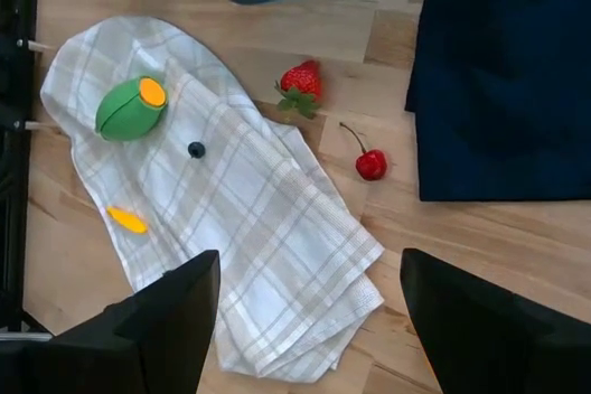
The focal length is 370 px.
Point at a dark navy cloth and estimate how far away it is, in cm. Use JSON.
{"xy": [521, 91], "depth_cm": 22.1}
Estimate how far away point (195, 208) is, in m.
0.35
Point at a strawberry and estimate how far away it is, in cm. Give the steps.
Position in the image: (299, 87)
Edges: (278, 89), (320, 89)
Size in pixels = 320 - 278 = 42 px
Actual size ≈ 3.3 cm
Distance from the camera = focal length · actual size / size in pixels = 370 · 3.3 / 42 = 29.1 cm
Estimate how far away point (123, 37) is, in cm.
37.8
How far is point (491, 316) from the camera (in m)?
0.07
